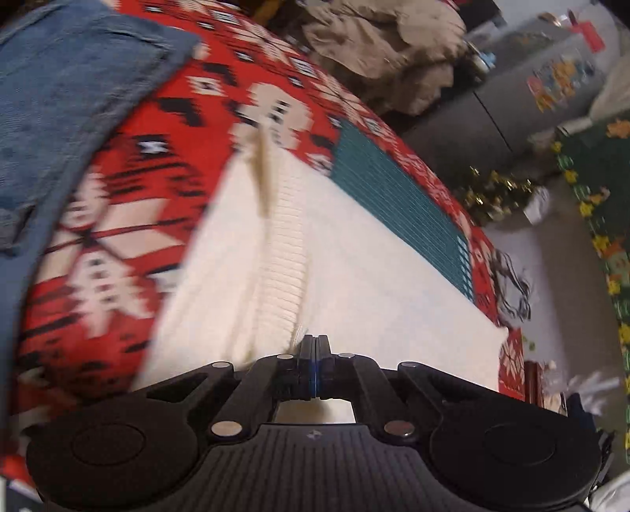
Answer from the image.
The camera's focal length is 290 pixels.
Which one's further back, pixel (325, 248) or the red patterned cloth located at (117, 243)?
pixel (325, 248)
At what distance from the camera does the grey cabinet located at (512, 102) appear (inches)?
41.9in
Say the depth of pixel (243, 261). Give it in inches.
6.4in
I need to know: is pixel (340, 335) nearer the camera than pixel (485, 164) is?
yes
